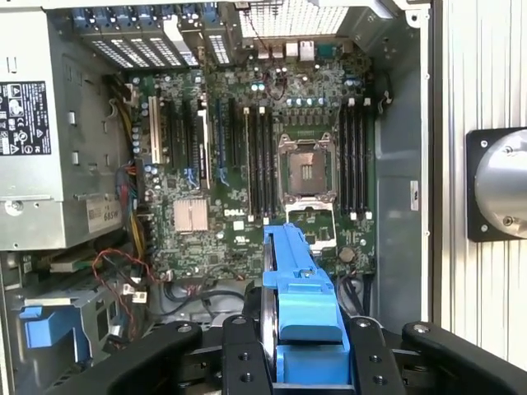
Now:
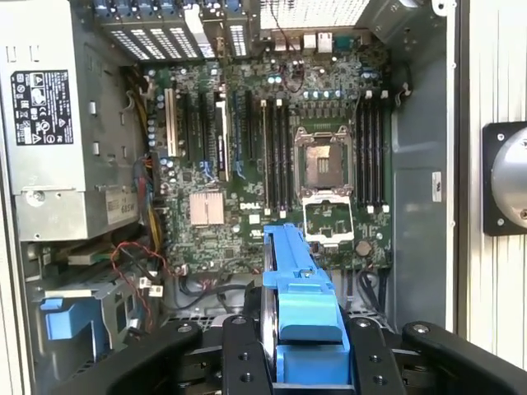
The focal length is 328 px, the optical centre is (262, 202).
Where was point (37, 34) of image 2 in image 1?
[14, 45]
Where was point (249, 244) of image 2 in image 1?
[233, 251]
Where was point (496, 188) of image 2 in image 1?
[480, 195]
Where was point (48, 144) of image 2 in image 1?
[26, 154]
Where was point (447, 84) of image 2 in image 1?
[421, 94]
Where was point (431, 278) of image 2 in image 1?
[409, 286]
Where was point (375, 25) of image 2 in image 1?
[355, 35]
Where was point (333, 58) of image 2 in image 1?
[316, 66]
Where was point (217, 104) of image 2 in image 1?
[199, 113]
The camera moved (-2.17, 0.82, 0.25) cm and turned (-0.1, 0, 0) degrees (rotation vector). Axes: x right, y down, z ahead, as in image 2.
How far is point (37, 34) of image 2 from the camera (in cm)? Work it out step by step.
In image 1: (14, 45)
Lens distortion: small
With the camera's turn undone = (14, 45) rotated by (0.1, 0, 0) degrees = (14, 44)
Disparity in x = 14 - 37 = -23 px
Pixels from centre = 14 - 262 = -248 px
Depth = (focal length * move right - pixels from centre * move ahead) / disparity = (328 * (-2.17) - (-248) * 0.25) / (-23) = (-711.76 - (-62)) / (-23) = -649.76 / (-23) = 28.3 cm
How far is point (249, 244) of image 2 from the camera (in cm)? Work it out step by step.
In image 1: (233, 251)
Lens distortion: small
With the camera's turn undone = (233, 251) rotated by (0.1, 0, 0) degrees = (233, 250)
Disparity in x = 233 - 249 = -16 px
Pixels from centre = 233 - 262 = -29 px
Depth = (focal length * move right - pixels from centre * move ahead) / disparity = (328 * (-2.17) - (-29) * 0.25) / (-16) = (-711.76 - (-7.25)) / (-16) = -704.51 / (-16) = 44.0 cm
